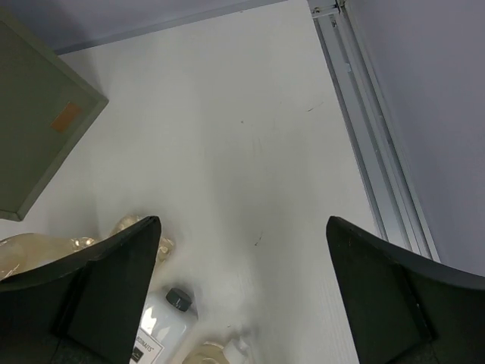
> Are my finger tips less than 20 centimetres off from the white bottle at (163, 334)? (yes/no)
no
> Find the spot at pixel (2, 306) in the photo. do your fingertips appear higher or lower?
higher
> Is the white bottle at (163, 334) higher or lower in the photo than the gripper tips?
lower
